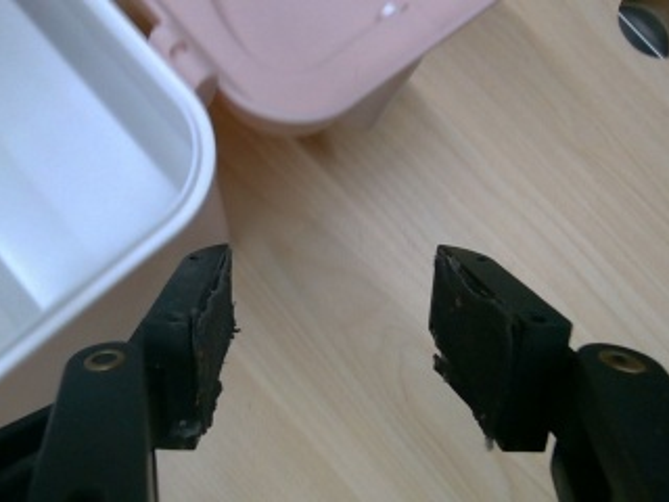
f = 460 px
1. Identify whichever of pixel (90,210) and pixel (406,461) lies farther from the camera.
Pixel (406,461).
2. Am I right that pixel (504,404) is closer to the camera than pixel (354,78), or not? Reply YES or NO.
YES.
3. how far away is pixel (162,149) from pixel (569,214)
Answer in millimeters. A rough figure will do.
230 mm.
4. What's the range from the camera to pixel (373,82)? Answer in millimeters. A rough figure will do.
145 mm.
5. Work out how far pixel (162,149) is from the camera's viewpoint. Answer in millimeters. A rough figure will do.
133 mm.
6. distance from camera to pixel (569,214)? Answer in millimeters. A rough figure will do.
270 mm.
